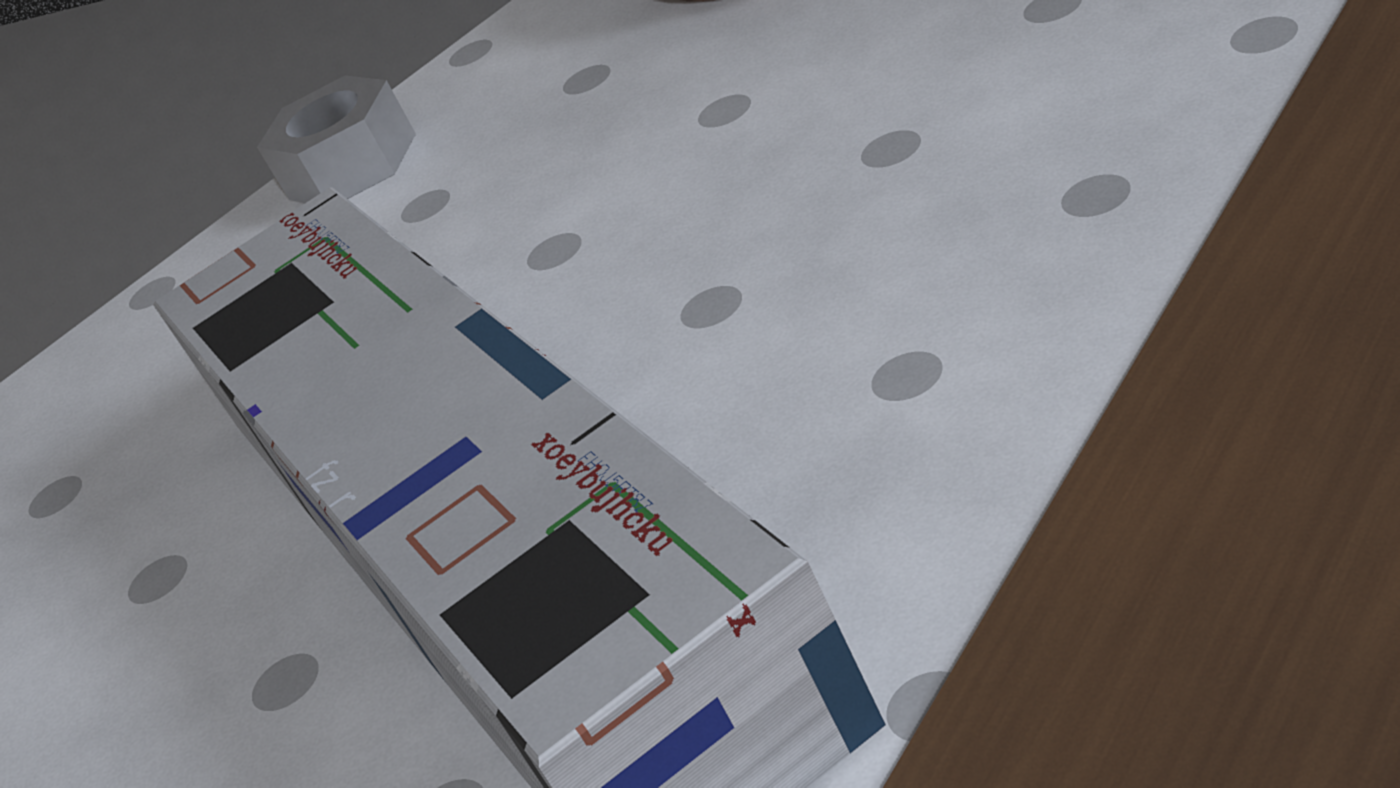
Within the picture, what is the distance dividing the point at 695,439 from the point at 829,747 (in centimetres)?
8.8

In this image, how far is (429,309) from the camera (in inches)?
13.16

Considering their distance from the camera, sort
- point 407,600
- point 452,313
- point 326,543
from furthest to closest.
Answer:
point 326,543
point 452,313
point 407,600

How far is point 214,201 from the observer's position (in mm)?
2631

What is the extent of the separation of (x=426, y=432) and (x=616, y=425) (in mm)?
37

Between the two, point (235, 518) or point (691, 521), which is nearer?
point (691, 521)

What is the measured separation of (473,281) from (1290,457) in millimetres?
197

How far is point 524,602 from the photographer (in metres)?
0.261

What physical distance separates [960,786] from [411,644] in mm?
111

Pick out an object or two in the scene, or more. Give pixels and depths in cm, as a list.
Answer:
- nut (337, 139): 45.8 cm

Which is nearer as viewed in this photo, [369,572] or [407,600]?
[407,600]

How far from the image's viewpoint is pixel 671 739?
246 millimetres

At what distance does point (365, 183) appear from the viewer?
46.6 centimetres

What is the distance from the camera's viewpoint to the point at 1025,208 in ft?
1.158

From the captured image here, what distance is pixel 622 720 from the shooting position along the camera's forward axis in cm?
24.0

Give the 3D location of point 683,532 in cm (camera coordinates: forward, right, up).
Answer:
(25.9, -0.2, -1.9)

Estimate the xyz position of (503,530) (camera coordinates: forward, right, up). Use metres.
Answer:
(0.275, -0.029, -0.020)

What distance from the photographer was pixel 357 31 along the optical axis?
2926 mm
